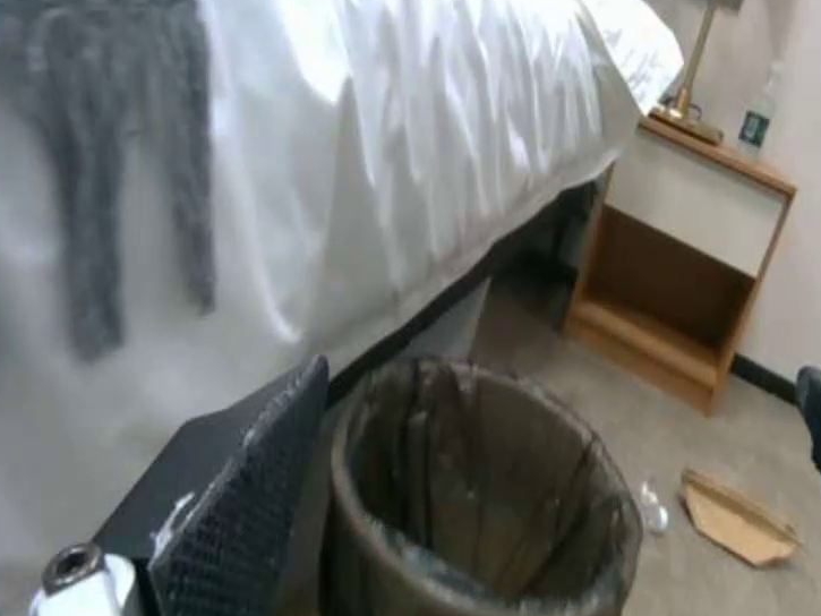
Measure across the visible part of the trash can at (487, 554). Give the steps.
True size ≈ 21.5 cm
Edges: (324, 539), (634, 568)
Size in pixels = sqrt((634 - 324)^2 + (568 - 539)^2) = 311 px
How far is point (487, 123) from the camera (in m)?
0.55
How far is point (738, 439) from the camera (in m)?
1.24
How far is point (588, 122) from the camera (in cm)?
93.9
